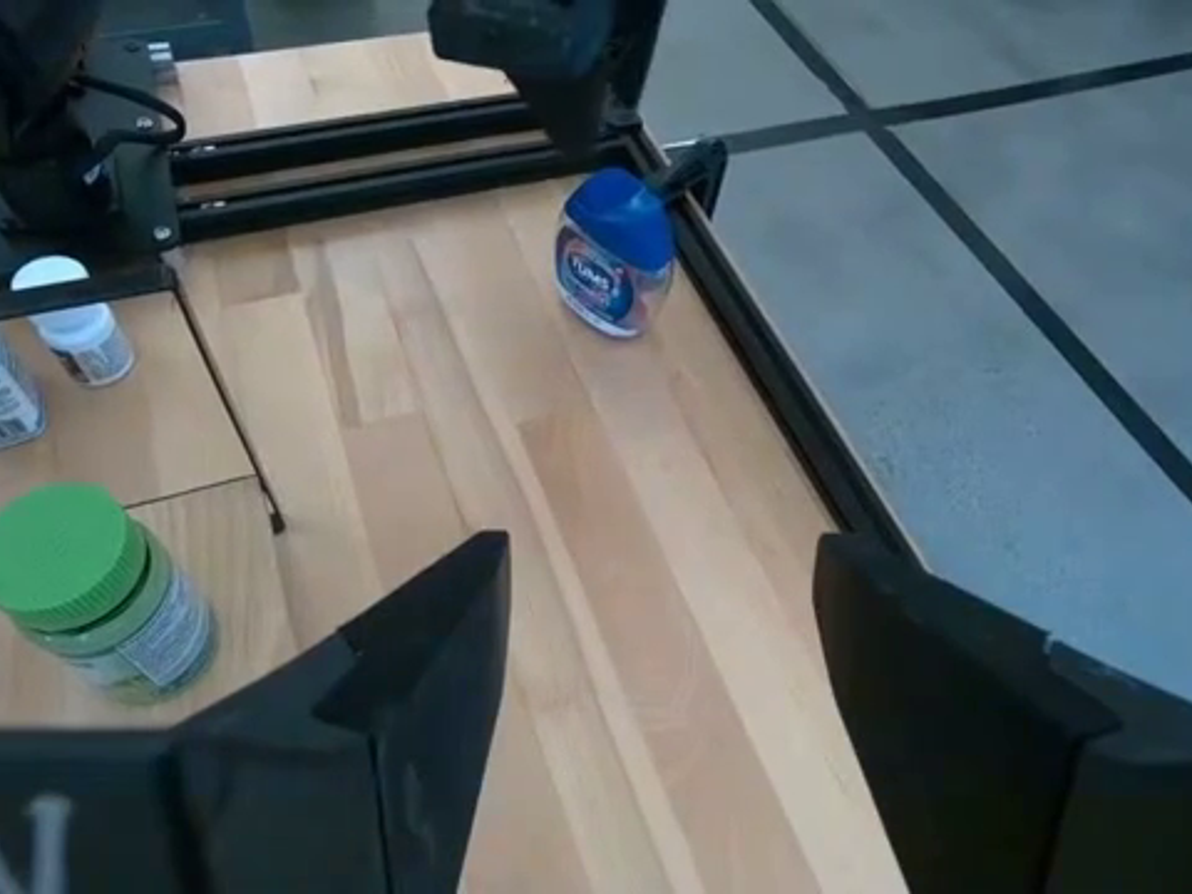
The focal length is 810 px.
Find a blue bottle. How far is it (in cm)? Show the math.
Location: (617, 234)
Edges: (569, 197), (673, 243)
Size in the image = sqrt((673 - 569)^2 + (243 - 197)^2) = 114 px
Real size ≈ 6.3 cm
Distance = focal length * real size / size in the image = 810 * 6.3 / 114 = 44.8 cm
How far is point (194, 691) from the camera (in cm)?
32.4
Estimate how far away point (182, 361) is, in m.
0.463
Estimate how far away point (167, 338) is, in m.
0.471
